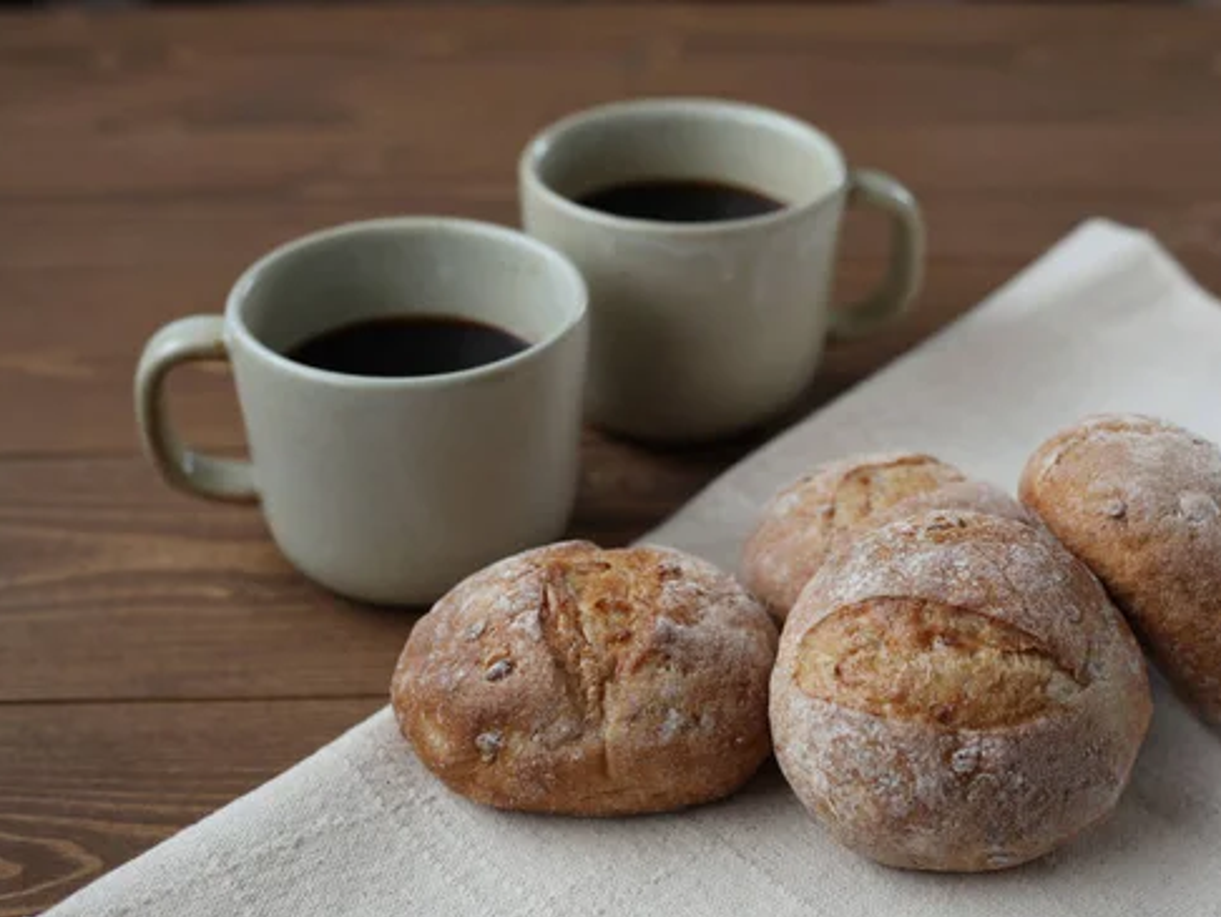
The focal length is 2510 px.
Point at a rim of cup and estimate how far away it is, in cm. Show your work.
Pixel: (408, 227)
Opposite edges: (224, 307), (589, 292)
Apparent size = sqrt((589 - 224)^2 + (307 - 292)^2) = 365 px
Physical size ≈ 8.6 cm
Distance = focal length * physical size / apparent size = 2510 * 8.6 / 365 = 59.1 cm
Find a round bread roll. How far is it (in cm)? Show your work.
Pixel: (589, 682)
Opposite edges: (393, 692), (770, 672)
Apparent size = sqrt((770 - 393)^2 + (692 - 672)^2) = 378 px
Physical size ≈ 8.0 cm
Distance = focal length * physical size / apparent size = 2510 * 8.0 / 378 = 53.1 cm
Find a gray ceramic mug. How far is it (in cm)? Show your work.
Pixel: (393, 435)
Opposite edges: (141, 425), (579, 390)
Apparent size = sqrt((579 - 141)^2 + (425 - 390)^2) = 439 px
Physical size ≈ 10.4 cm
Distance = focal length * physical size / apparent size = 2510 * 10.4 / 439 = 59.5 cm
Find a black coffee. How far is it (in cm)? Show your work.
Pixel: (408, 345)
Opposite edges: (287, 352), (526, 342)
Apparent size = sqrt((526 - 287)^2 + (352 - 342)^2) = 239 px
Physical size ≈ 6.0 cm
Distance = focal length * physical size / apparent size = 2510 * 6.0 / 239 = 63.0 cm
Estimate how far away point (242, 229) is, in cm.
80.0
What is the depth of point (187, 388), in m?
0.71
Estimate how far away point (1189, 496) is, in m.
0.53
